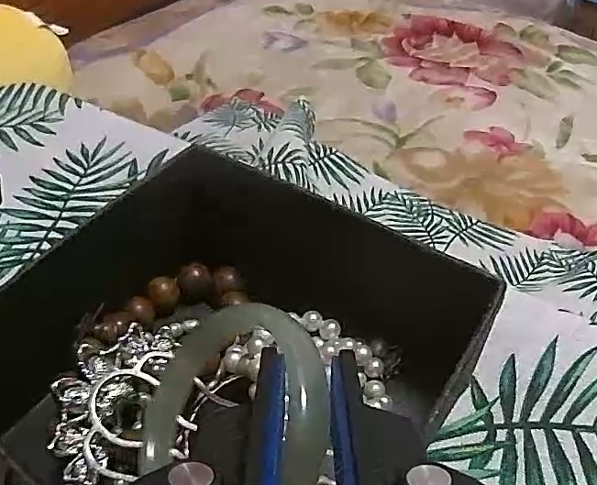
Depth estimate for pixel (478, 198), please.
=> 694mm
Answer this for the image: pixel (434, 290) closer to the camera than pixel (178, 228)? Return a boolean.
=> True
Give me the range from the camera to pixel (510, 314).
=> 222mm
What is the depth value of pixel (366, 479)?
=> 83mm
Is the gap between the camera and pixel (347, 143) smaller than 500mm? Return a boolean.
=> False
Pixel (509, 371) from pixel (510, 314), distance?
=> 29mm
